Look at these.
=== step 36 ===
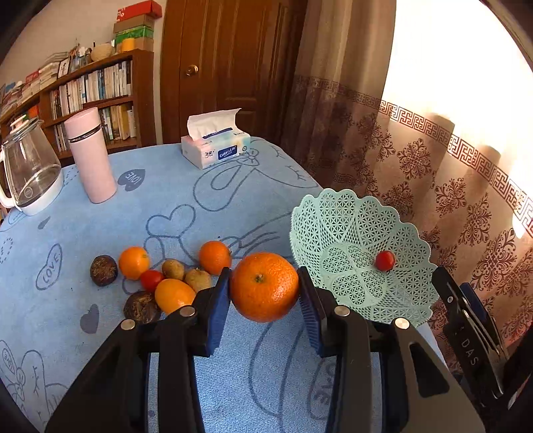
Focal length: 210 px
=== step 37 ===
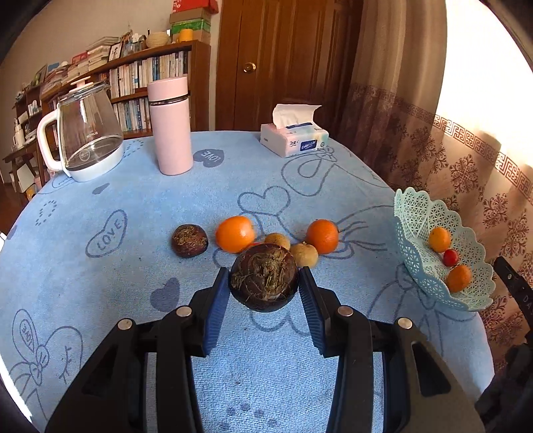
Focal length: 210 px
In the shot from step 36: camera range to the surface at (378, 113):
58 centimetres
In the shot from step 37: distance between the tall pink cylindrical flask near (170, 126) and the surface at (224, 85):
104 centimetres
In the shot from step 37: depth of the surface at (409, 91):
59 centimetres
